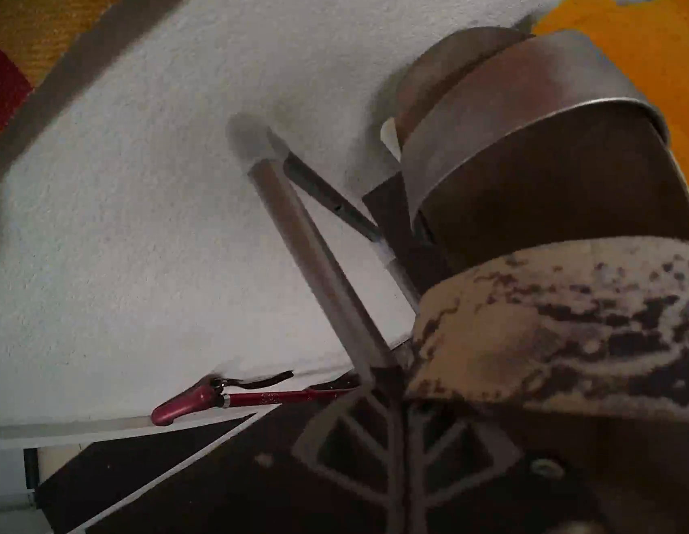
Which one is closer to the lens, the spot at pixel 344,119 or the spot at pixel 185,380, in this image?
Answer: the spot at pixel 344,119
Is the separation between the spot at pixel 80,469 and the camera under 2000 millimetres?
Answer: yes
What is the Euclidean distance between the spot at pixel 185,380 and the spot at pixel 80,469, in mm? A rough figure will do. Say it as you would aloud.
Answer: seven hundred seventy-eight millimetres
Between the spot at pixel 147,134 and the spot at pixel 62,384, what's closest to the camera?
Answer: the spot at pixel 147,134
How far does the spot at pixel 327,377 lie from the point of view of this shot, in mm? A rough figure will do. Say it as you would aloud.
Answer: eight hundred sixty-seven millimetres
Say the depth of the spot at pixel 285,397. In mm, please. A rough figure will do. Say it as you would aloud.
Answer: six hundred sixty-five millimetres
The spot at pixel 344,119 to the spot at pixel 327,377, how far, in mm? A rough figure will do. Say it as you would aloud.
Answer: six hundred ninety-six millimetres
